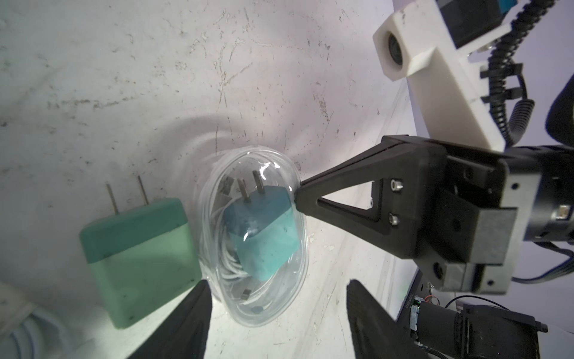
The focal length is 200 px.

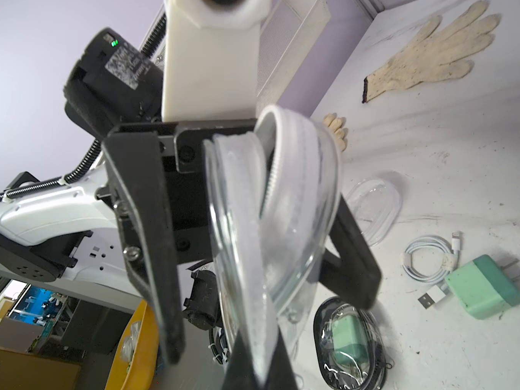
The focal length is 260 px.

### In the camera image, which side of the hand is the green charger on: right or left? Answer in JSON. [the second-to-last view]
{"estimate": "left"}

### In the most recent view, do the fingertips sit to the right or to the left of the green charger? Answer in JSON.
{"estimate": "left"}

